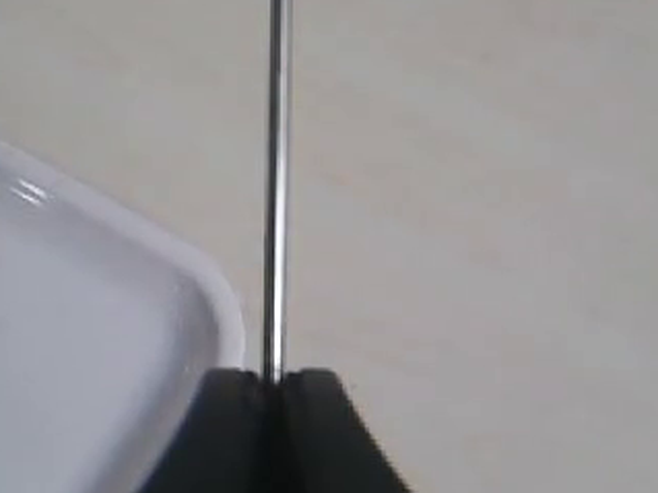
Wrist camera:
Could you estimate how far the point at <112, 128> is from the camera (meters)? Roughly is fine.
0.28
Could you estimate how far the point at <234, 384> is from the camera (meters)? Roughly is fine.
0.11
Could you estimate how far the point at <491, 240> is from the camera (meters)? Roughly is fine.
0.27
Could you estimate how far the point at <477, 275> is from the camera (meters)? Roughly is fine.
0.26
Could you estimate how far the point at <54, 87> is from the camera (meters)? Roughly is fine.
0.29
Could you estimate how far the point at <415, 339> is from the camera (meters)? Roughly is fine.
0.26
